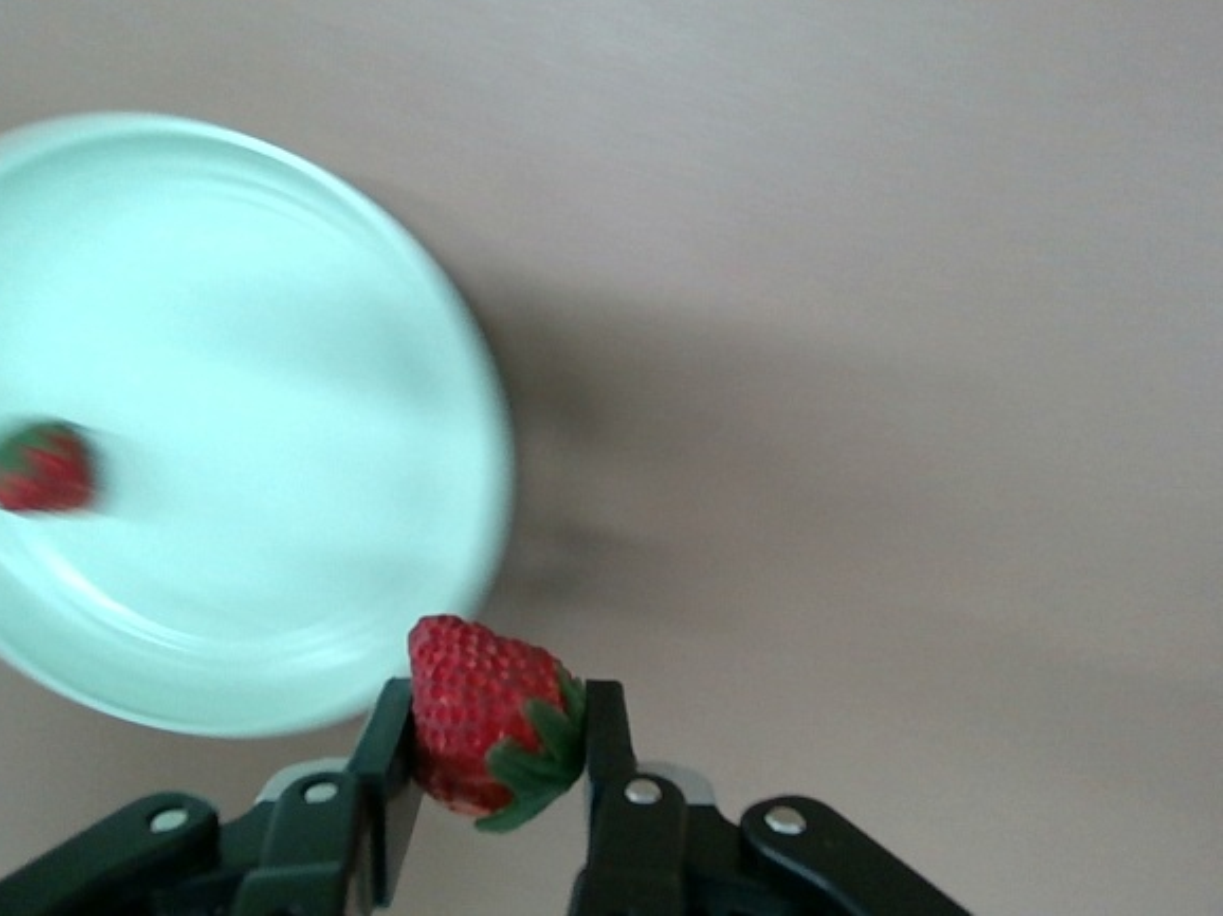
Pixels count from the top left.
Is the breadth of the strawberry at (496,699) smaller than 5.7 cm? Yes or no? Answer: yes
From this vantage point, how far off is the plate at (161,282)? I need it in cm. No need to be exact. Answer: The camera is 26 cm from the plate at (161,282).
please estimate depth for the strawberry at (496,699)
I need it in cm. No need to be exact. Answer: 13 cm from the camera.
